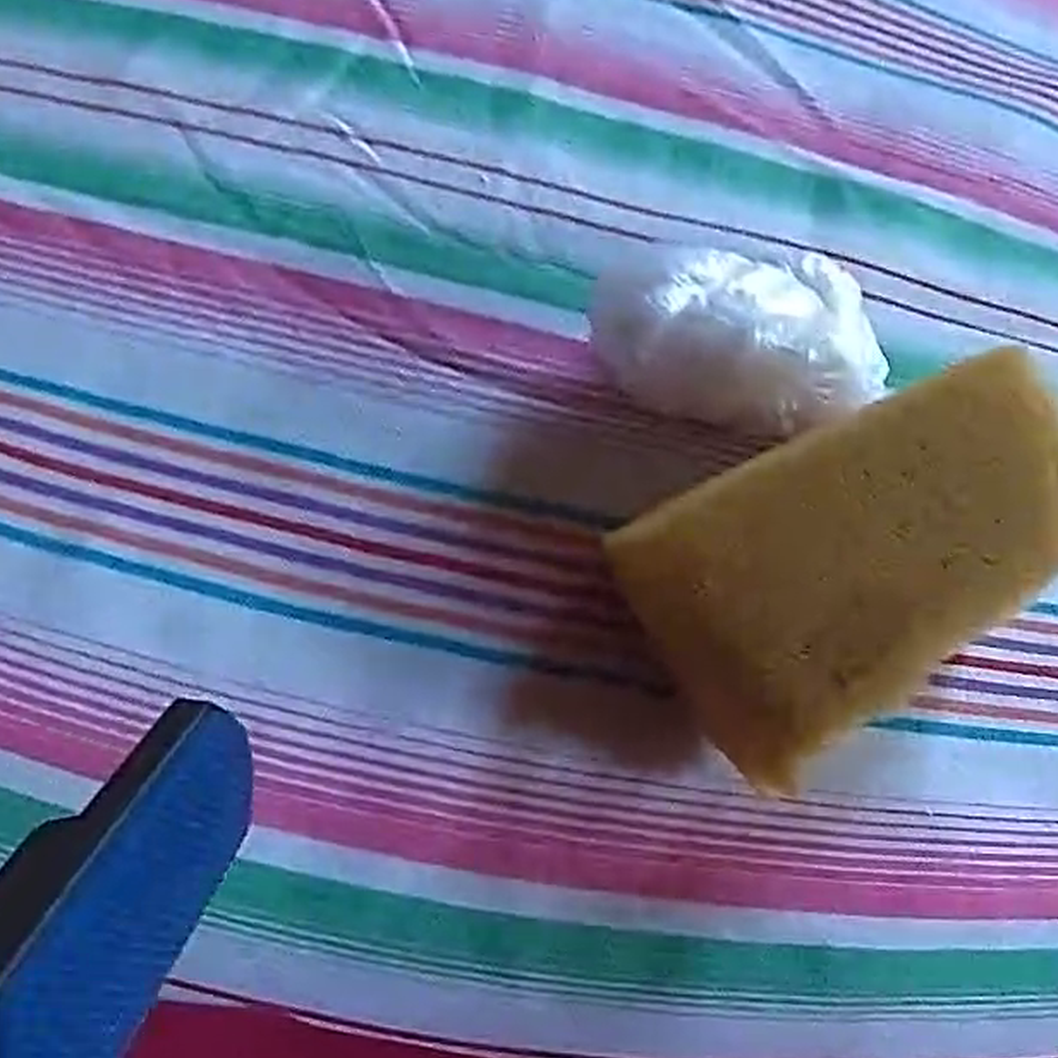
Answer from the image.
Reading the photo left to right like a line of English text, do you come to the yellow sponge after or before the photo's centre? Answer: after
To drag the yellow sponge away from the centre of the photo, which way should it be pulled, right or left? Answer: right
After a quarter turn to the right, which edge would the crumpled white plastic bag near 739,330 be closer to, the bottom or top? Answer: bottom
